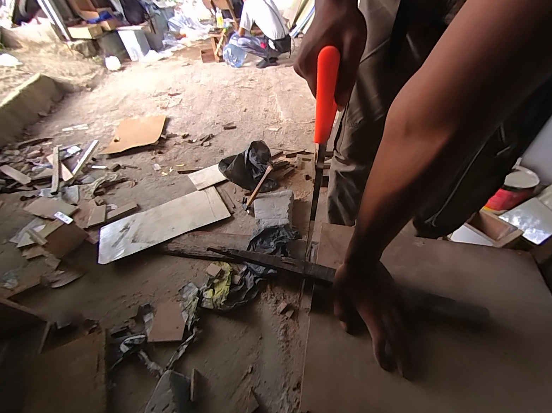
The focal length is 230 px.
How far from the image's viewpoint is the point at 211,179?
132.3 centimetres

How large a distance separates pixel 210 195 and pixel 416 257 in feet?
3.26

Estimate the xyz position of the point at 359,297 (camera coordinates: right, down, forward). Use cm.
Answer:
(13.1, 14.3, 36.4)

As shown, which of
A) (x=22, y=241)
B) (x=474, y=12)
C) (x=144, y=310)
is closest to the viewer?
(x=474, y=12)

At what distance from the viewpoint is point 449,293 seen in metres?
0.39

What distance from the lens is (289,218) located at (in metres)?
1.01

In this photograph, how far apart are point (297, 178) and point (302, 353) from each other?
81.5 cm

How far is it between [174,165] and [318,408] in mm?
1489

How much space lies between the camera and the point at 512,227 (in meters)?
0.80

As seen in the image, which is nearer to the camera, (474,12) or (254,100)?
(474,12)

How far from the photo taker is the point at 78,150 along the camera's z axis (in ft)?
5.51

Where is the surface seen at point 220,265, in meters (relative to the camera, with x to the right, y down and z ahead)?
(-0.223, 0.237, 0.923)

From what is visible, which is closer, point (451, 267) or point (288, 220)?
point (451, 267)

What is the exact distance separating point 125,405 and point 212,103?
2.14m

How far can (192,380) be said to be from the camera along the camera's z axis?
66.3 cm

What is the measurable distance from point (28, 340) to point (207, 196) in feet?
2.64

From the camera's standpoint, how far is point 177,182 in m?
1.32

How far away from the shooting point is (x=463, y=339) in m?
0.35

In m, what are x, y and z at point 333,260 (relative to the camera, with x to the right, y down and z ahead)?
(0.112, 0.107, 0.453)

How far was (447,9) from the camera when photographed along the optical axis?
1.132 feet

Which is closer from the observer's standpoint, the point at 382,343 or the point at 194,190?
the point at 382,343

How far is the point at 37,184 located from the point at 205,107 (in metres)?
1.31

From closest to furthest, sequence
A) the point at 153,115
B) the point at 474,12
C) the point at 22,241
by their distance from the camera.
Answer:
the point at 474,12, the point at 22,241, the point at 153,115
